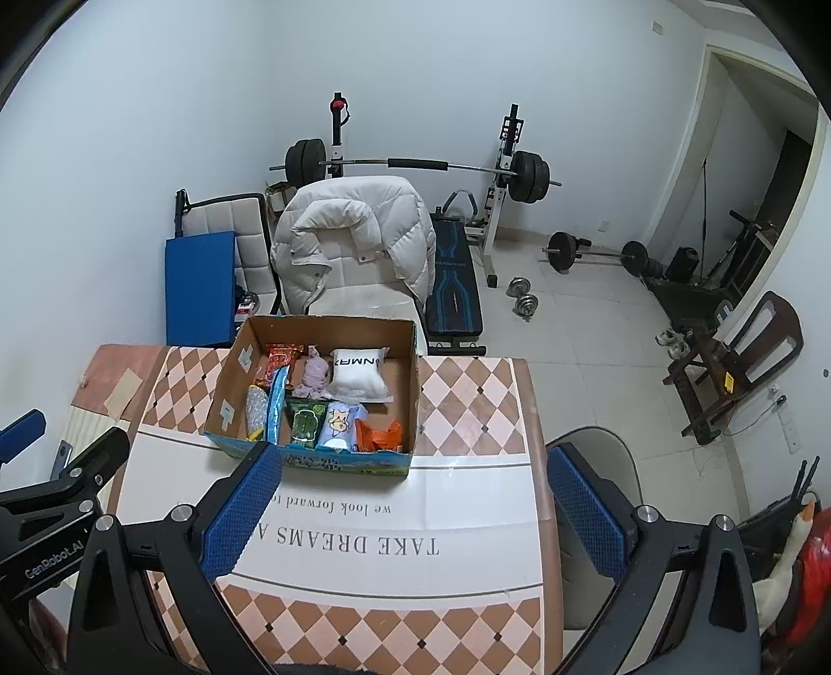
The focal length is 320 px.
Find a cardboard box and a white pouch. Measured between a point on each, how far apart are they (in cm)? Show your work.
Cardboard box: pixel (330, 334), depth: about 55.0 cm
White pouch: pixel (356, 368), depth: about 51.2 cm
Difference across the image: about 8.0 cm
Depth difference = 55.0 - 51.2 = 3.8 cm
Total distance = sqrt(difference across the image^2 + depth difference^2) = sqrt(8.0^2 + 3.8^2) = 8.9 cm
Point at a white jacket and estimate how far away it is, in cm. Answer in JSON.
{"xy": [385, 214], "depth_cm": 95.2}
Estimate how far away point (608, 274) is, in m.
2.02
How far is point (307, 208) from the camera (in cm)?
87.8
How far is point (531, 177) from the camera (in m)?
1.37
